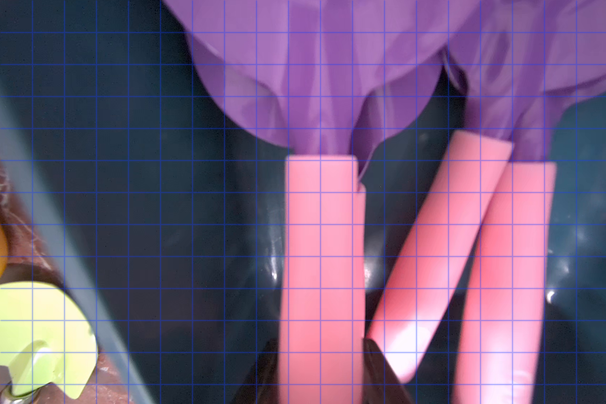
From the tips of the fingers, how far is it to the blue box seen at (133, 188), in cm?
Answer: The blue box seen at (133, 188) is 8.1 cm away.
